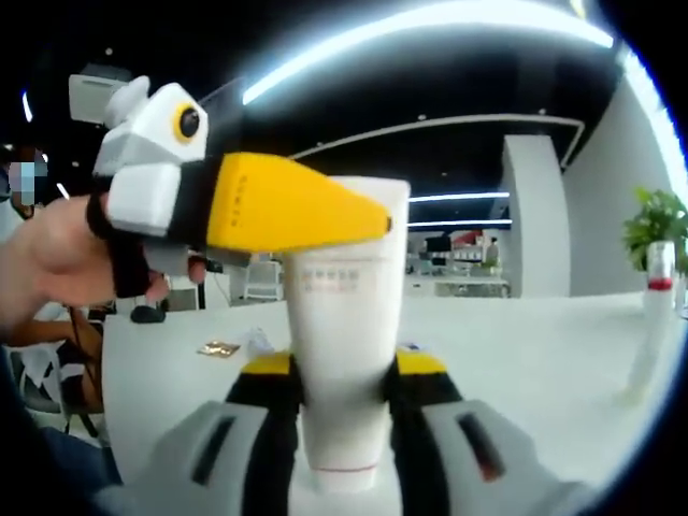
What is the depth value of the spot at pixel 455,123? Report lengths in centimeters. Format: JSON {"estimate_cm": 221.6}
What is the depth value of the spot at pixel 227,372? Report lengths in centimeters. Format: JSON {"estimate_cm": 24.4}
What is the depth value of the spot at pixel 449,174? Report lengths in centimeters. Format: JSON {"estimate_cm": 365.3}
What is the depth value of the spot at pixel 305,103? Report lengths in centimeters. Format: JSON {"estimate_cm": 233.0}
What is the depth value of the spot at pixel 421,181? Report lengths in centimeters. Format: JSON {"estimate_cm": 412.2}
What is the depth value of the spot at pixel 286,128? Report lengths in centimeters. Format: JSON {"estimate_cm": 285.8}
